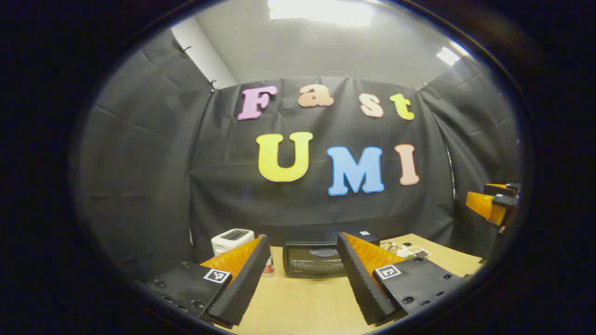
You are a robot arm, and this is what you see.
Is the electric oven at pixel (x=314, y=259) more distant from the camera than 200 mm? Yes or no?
Yes.

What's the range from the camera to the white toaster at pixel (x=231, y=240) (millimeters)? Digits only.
539

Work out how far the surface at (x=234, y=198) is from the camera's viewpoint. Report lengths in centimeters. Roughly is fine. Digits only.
88

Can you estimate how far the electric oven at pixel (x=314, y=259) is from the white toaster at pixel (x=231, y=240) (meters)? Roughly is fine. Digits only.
0.36

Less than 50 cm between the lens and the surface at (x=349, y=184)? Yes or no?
No.

